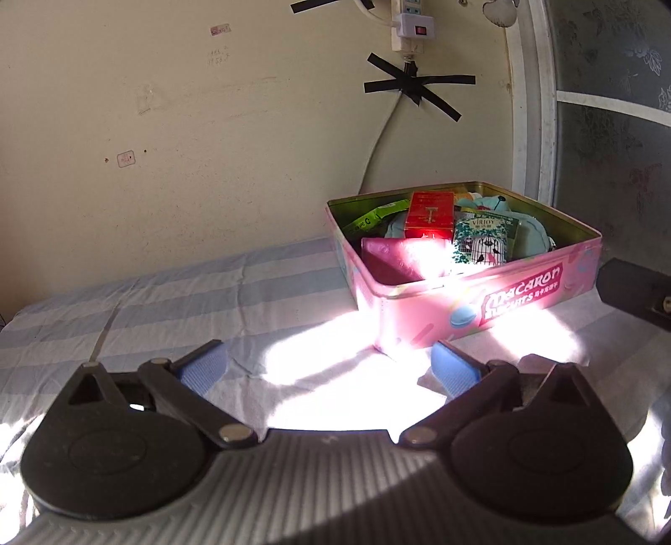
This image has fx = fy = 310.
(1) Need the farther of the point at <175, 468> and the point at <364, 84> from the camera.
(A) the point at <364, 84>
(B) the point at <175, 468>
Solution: (A) the point at <364, 84>
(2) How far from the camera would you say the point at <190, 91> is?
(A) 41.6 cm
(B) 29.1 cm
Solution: (A) 41.6 cm
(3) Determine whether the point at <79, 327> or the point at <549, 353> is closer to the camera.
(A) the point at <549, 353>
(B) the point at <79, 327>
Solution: (A) the point at <549, 353>
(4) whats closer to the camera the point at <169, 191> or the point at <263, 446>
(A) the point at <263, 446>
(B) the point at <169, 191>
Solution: (A) the point at <263, 446>
